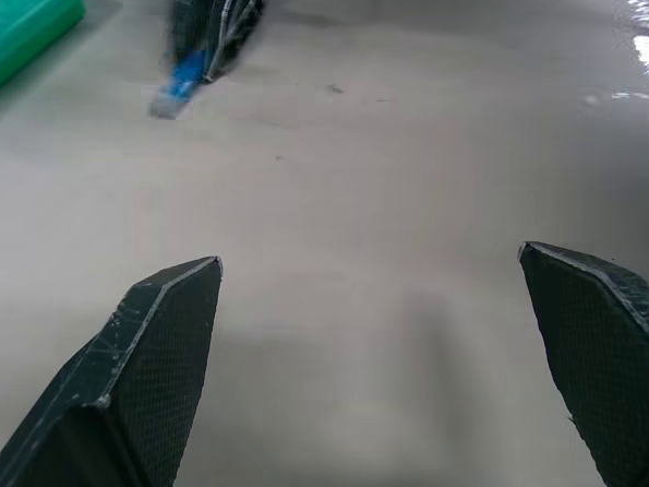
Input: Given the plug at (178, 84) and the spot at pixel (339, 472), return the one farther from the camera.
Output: the plug at (178, 84)
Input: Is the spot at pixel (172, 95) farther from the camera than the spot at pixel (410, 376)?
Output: yes
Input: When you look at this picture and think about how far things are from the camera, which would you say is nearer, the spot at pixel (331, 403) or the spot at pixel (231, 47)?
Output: the spot at pixel (331, 403)
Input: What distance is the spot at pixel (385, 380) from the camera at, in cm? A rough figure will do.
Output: 12 centimeters
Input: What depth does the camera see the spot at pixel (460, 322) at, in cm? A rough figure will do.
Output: 13 centimeters
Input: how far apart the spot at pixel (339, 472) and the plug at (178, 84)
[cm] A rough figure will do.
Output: 17 centimeters
